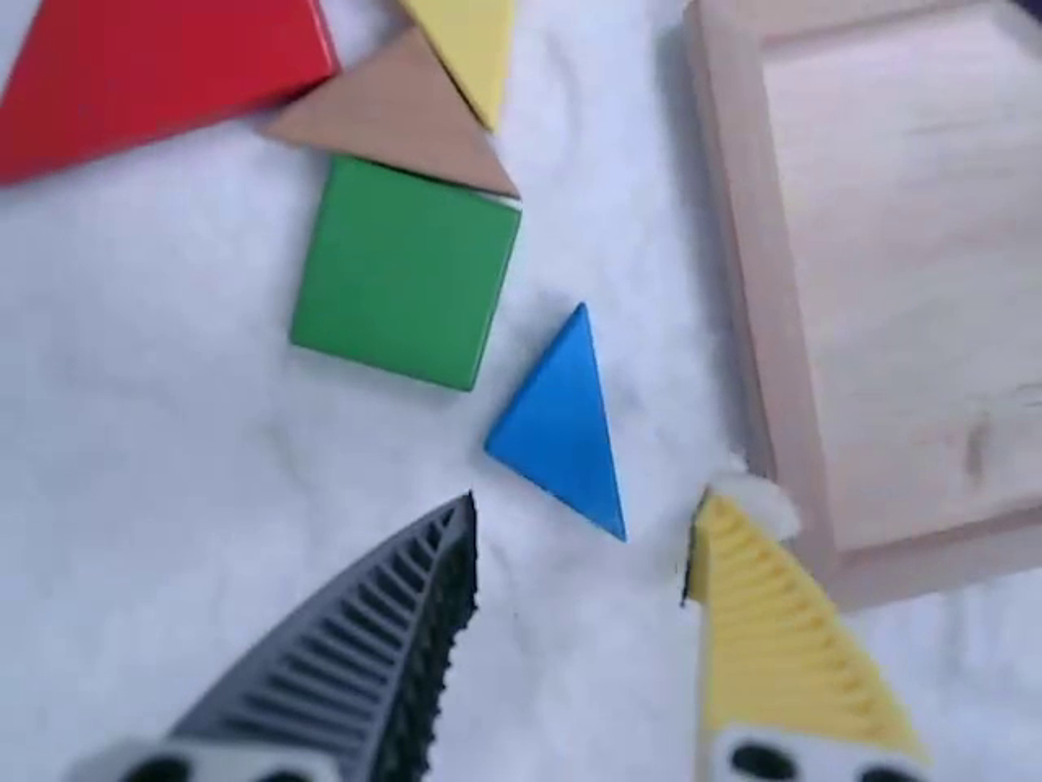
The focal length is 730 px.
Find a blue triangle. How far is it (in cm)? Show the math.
Pixel: (557, 429)
Opposite edges: (486, 442), (608, 421)
Size in the image = √((608 - 486)² + (442 - 421)²) = 124 px
True size ≈ 2.4 cm
Distance from the camera = focal length × true size / size in the image = 730 × 2.4 / 124 = 14.1 cm
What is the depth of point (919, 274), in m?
0.146
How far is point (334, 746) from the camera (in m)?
0.078
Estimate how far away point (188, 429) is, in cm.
14.8
